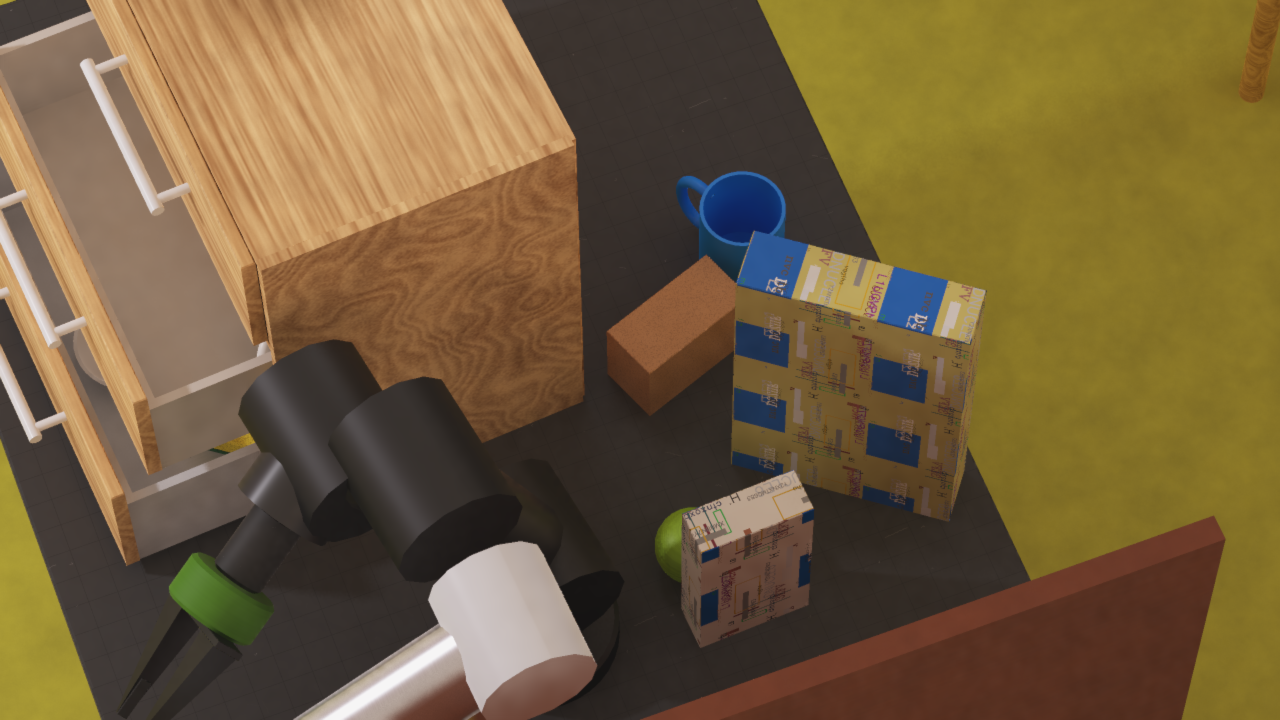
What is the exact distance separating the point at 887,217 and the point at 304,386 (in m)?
1.590

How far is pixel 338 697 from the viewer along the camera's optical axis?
3349mm

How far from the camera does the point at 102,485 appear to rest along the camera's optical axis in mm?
3719

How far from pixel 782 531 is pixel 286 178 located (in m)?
0.493

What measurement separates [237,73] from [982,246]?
1549 millimetres

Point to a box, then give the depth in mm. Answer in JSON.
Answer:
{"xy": [746, 558], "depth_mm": 3663}

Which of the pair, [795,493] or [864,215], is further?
[864,215]

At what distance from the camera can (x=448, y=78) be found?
354.4 cm

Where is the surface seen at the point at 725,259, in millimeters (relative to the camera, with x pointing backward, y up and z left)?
(-3866, 85, -72)

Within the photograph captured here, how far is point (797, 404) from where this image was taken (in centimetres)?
372.7

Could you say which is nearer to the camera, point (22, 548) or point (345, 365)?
point (345, 365)

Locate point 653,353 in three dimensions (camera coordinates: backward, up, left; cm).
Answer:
(-382.0, 0.5, -1.1)

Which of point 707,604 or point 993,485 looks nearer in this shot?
point 707,604

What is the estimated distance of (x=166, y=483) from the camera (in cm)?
372.6

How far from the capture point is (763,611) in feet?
12.358

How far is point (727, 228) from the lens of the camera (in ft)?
12.957

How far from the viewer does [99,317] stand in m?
3.616

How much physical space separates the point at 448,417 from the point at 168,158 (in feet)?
1.239
